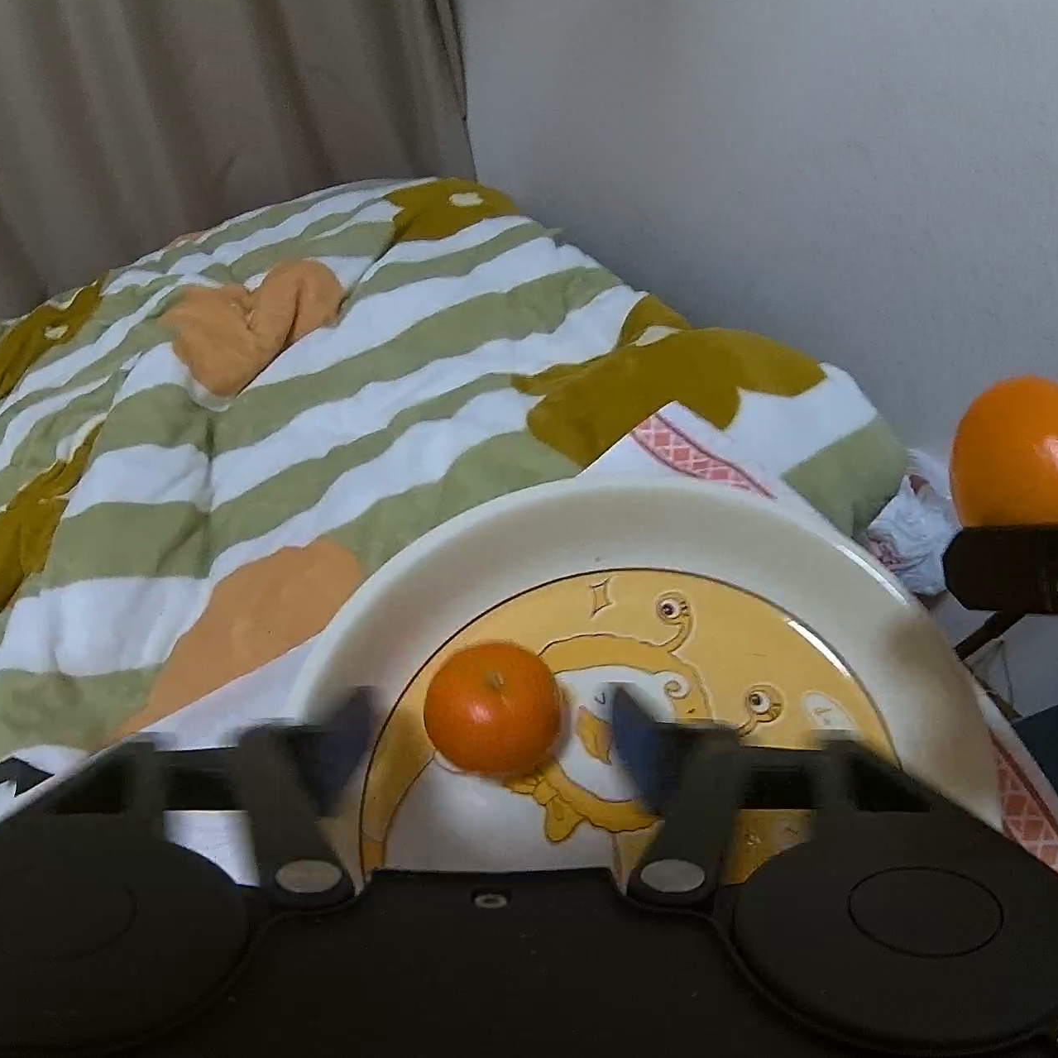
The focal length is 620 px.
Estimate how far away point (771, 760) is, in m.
0.094
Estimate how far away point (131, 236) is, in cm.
90.6
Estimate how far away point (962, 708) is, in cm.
14.0
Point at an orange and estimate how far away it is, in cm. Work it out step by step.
Location: (490, 701)
Opposite edges: (424, 709), (560, 709)
Size in pixels = 560 - 424 = 136 px
Physical size ≈ 3.5 cm
Depth = focal length * physical size / size in pixels = 620 * 3.5 / 136 = 16.0 cm
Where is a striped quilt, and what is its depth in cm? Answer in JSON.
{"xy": [113, 500], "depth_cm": 44.4}
